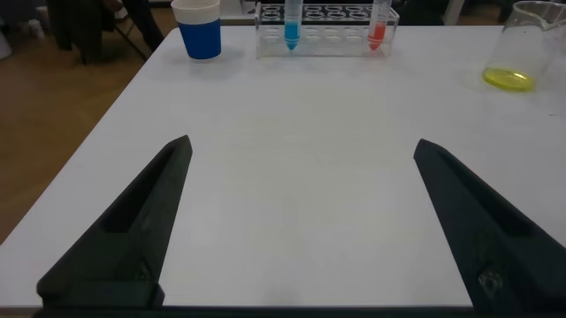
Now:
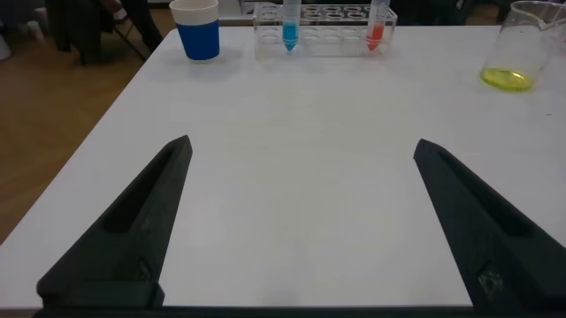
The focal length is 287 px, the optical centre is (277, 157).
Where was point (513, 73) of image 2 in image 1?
[515, 74]
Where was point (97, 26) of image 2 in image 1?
[98, 25]
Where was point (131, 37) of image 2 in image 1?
[132, 36]
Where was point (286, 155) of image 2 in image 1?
[288, 154]
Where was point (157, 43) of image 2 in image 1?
[159, 42]
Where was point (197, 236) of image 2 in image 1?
[198, 235]
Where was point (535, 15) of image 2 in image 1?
[538, 15]
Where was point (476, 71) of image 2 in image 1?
[477, 71]
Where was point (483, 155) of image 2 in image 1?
[485, 156]
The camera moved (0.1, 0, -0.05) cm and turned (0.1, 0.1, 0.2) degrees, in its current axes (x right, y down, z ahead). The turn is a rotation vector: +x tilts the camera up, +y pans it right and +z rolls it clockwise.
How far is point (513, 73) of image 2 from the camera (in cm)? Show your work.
Match in image 1: (515, 74)
Lens distortion: small
Without the rotation = (515, 74) rotated by (-0.1, -0.1, -0.2) degrees = (514, 74)
Disparity in x = 514 − 513 = 1 px, too small to triangulate
Depth by eye ≈ 40.7 cm
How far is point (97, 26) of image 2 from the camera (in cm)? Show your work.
Match in image 1: (98, 25)
Lens distortion: small
Without the rotation = (98, 25) rotated by (-0.1, -0.1, -0.2) degrees = (97, 26)
Disparity in x = 97 − 97 = 0 px, too small to triangulate
Depth by eye ≈ 190.4 cm
